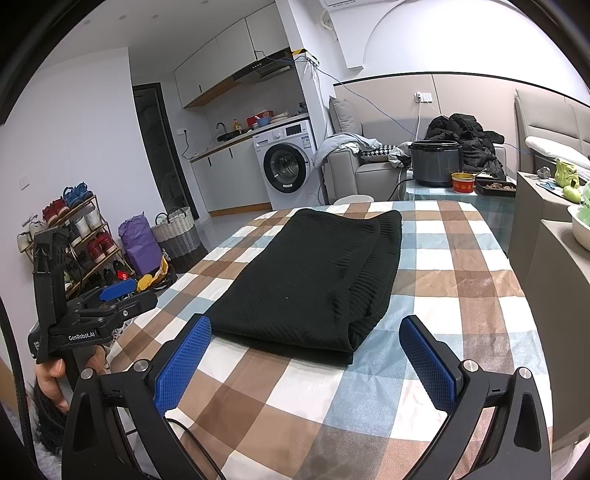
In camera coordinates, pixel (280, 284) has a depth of 14.0 inches.
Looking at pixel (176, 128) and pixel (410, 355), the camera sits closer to pixel (410, 355).
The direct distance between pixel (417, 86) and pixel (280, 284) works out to 112.7 inches.
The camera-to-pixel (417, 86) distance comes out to 73.3 inches.
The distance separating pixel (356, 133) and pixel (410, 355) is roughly 102.6 inches.
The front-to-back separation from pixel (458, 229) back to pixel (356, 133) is 71.8 inches.
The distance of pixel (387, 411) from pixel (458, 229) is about 16.1 inches.
